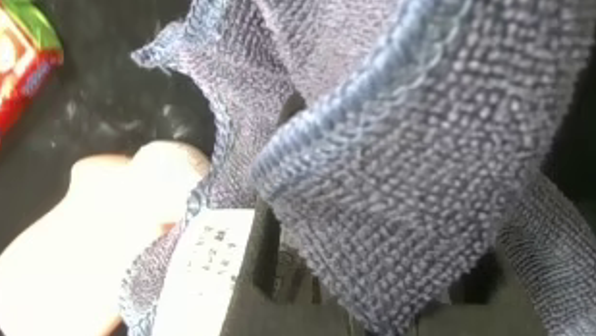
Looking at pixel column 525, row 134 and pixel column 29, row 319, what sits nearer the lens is pixel column 525, row 134.
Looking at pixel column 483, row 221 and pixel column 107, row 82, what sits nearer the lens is pixel column 483, row 221.
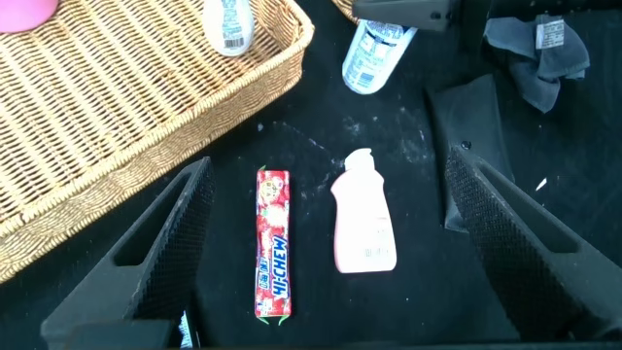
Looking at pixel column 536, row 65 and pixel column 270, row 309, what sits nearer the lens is pixel column 270, row 309.
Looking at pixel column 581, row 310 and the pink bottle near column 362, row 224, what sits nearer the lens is pixel column 581, row 310.
